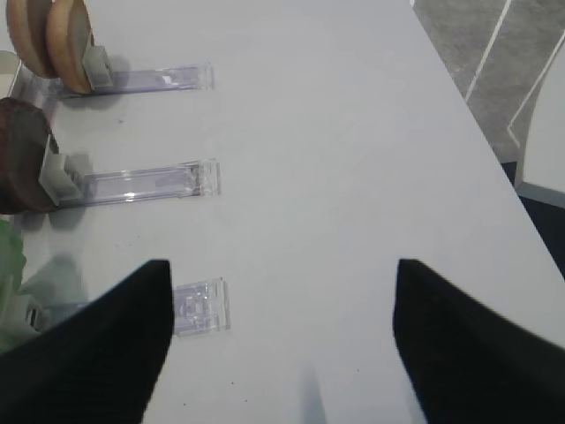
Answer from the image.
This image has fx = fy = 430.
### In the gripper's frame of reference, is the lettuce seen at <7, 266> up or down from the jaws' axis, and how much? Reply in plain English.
It's 7.9cm down.

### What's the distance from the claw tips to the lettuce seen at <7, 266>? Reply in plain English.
Close to 24.8cm.

